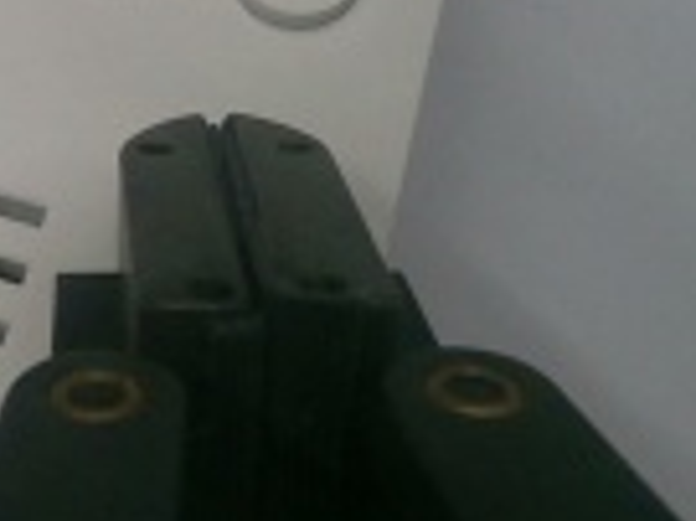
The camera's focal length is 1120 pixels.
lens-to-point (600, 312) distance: 15.6 centimeters
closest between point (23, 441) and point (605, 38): point (23, 441)
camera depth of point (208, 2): 10.2 centimeters
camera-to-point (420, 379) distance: 7.5 centimeters
